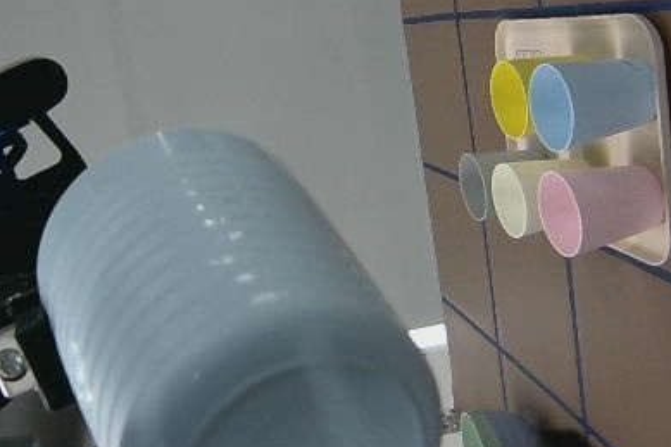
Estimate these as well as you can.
[request] Hey, how wide's the cup located at (601, 206), in m? Digits only.
[reply] 0.063
